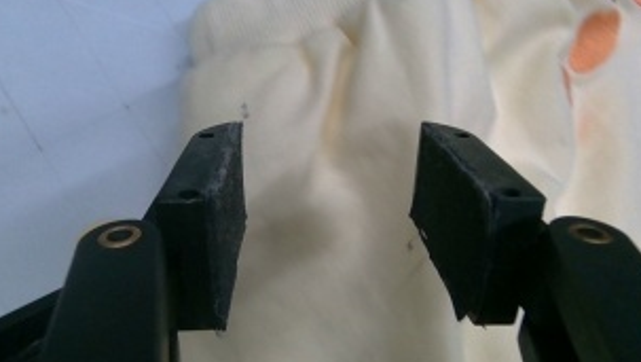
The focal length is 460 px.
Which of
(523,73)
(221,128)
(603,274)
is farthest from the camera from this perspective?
(523,73)

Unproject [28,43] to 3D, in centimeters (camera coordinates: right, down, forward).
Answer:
(-10.3, -4.8, 15.9)

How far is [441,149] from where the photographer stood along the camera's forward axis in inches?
4.00

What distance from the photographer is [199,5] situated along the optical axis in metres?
0.177

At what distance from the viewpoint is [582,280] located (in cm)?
6.7

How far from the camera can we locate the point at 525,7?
217 millimetres

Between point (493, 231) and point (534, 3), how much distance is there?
0.178 m

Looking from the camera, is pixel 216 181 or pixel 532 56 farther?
pixel 532 56

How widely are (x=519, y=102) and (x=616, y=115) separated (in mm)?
59

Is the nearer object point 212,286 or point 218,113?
point 212,286

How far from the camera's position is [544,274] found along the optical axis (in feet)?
0.252

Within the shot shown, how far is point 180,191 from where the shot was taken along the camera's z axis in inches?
3.24

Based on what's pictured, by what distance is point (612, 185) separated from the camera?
0.220 m

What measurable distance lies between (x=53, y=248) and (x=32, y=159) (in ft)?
0.101

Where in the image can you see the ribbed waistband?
[282, 5]

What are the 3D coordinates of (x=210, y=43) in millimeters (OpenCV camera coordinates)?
(-42, -52, 173)

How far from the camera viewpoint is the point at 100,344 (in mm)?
54

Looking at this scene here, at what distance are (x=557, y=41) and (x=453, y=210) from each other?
16.4 cm
